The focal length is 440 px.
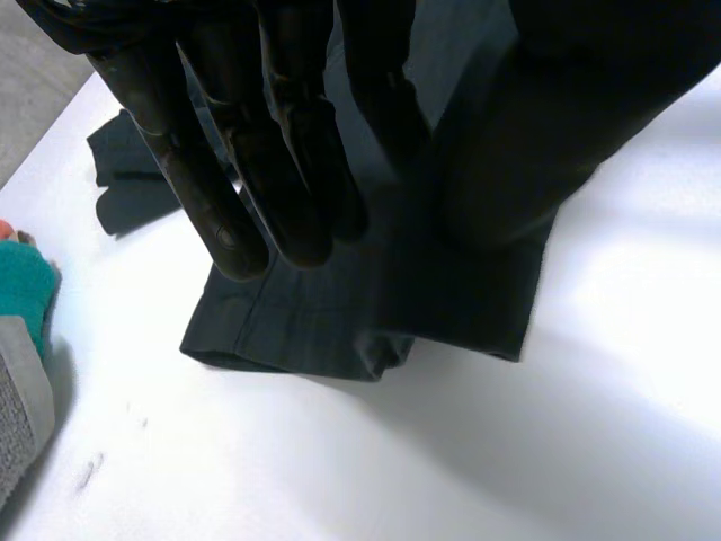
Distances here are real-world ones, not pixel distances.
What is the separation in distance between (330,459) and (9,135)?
733mm

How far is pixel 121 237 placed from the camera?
1.298 feet

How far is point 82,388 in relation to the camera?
12.74 inches

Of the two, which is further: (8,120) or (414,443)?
(8,120)

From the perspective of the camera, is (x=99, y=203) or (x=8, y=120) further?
(x=8, y=120)

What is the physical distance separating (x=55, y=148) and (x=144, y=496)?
1.832ft

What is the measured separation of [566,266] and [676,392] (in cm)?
6.6

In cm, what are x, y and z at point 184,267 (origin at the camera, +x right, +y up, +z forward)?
(-13.4, 0.5, 33.3)

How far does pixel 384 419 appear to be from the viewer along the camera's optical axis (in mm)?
208

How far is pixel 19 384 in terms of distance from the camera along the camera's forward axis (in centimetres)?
28.9

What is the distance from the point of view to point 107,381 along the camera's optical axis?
0.31 m

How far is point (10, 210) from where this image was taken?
585 millimetres

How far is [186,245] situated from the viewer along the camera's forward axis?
0.34m

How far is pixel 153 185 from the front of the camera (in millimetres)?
399

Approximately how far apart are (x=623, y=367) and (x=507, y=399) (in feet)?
0.15

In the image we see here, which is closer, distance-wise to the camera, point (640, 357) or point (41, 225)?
point (640, 357)

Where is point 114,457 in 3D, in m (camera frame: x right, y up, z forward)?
(-0.157, -0.116, 0.278)
